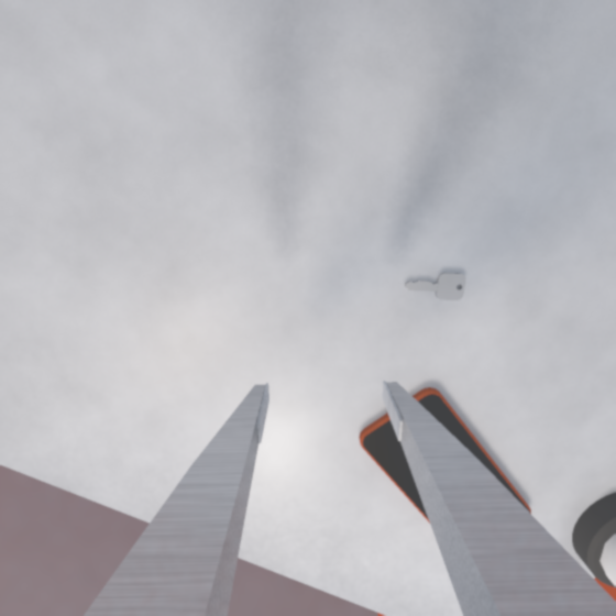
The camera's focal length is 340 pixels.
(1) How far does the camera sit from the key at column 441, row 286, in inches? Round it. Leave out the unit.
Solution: 9
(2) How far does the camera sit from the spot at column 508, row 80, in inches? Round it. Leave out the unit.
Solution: 8
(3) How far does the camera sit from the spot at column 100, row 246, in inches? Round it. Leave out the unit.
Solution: 9
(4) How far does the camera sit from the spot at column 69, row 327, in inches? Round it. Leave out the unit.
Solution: 10
